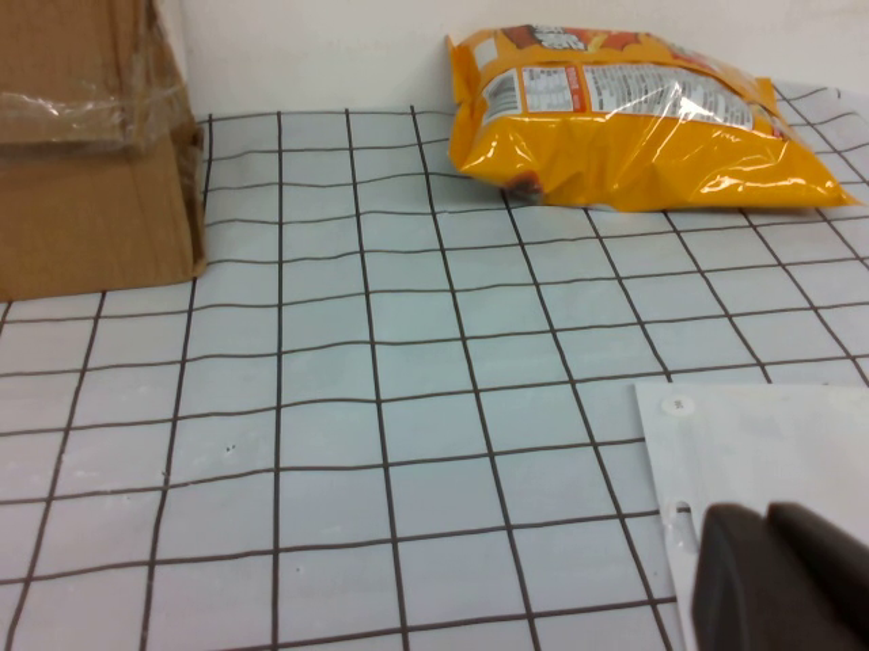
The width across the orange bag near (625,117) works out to 0.126 metres.
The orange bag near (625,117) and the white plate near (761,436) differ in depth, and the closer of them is the white plate.
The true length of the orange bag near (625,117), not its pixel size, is 0.218 metres.
